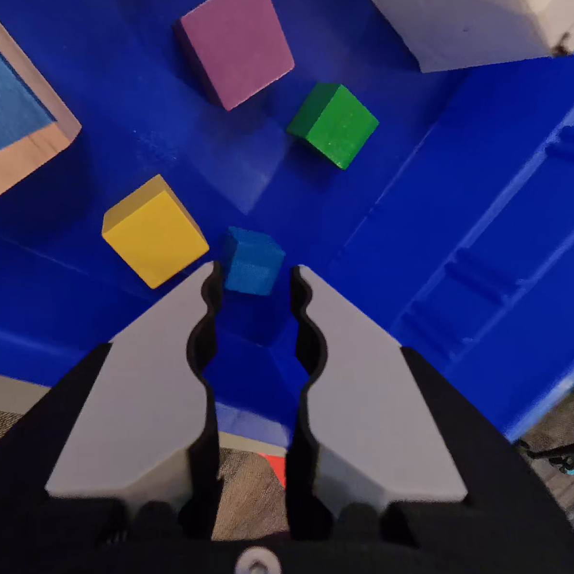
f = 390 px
Question: Tell me the distance from the viewpoint to the yellow cube at <154, 229>. No need to be exact. Reply in plain English.
Answer: The range from the camera to the yellow cube at <154, 229> is 0.13 m.

Question: how far apart the purple cube at <237, 39> and the yellow cube at <154, 229>
No need to be exact. Reply in plain English.
Answer: The segment joining the purple cube at <237, 39> and the yellow cube at <154, 229> has a length of 0.06 m.

Question: The green cube at <334, 124> to the blue bin at <495, 244>, how far? No need to be exact. Reply in plain English.
Answer: The real-world distance between the green cube at <334, 124> and the blue bin at <495, 244> is approximately 0.07 m.

Question: Need the camera-distance difference: the small blue cube at <252, 262> minus the purple cube at <237, 39>. No need to be exact. Reply in plain English.
Answer: The front-to-back separation from the purple cube at <237, 39> back to the small blue cube at <252, 262> is 0.03 m.

Question: Measure how far the surface at <504, 498> and the small blue cube at <252, 262> are from each other. No need to be exact. Reply in plain English.
Answer: Straight-line distance, the surface at <504, 498> to the small blue cube at <252, 262>: 0.10 m.

Question: How far is the surface at <256, 306> from me, looking through this camera? No need to be exact. Reply in plain English.
Answer: The range from the camera to the surface at <256, 306> is 0.18 m.

Question: Is the separation between the blue bin at <495, 244> and the camera under 0.08 m?
Answer: No.

